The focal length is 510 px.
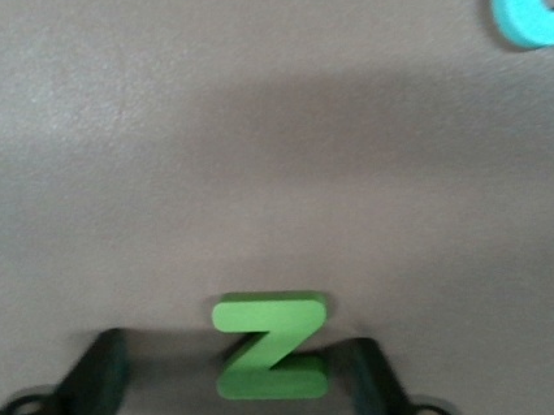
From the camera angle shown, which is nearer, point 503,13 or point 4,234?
point 503,13

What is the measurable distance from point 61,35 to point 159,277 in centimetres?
7.3

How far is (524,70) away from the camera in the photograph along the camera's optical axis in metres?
0.134

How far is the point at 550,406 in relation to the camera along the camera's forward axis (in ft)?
0.504

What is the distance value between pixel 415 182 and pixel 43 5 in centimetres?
11.3

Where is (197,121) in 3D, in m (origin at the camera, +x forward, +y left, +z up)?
(0.139, 0.022, 0.024)

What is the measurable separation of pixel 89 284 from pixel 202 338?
37mm

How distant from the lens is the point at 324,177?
141mm

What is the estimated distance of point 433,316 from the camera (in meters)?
0.149

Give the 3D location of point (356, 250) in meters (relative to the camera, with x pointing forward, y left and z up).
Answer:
(0.145, -0.023, -0.012)

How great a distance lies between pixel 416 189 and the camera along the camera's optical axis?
14.1cm

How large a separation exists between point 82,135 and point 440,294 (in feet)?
0.366

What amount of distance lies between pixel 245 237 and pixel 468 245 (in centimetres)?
6.3

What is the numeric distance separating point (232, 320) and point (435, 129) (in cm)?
7.7

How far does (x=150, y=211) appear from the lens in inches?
5.68

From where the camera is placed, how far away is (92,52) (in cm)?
13.5

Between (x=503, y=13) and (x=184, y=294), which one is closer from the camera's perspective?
(x=503, y=13)

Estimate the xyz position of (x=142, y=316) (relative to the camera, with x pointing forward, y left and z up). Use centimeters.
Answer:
(15.1, 4.0, -3.2)

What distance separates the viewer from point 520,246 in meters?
0.144

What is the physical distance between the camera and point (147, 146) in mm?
140
